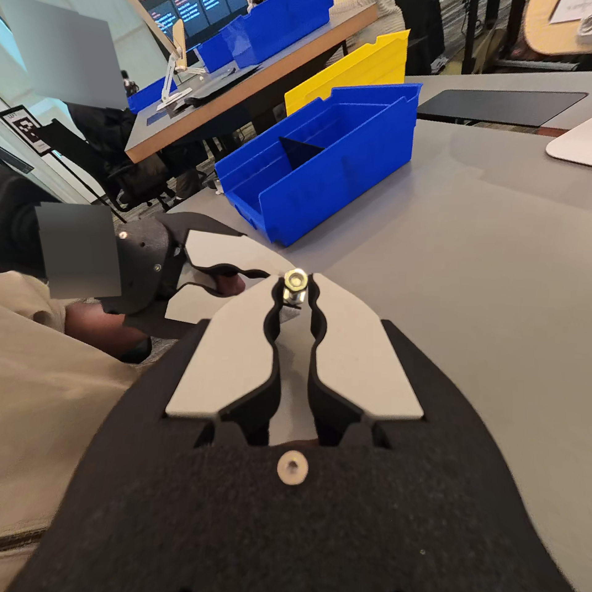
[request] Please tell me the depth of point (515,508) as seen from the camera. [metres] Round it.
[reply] 0.05 metres.
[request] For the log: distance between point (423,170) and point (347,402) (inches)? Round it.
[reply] 17 inches.
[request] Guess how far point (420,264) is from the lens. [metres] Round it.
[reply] 0.29 metres.
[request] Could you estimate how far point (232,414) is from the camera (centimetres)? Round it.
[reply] 6 centimetres.
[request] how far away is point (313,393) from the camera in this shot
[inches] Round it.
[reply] 3 inches.
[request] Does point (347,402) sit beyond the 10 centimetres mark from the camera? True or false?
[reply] False.
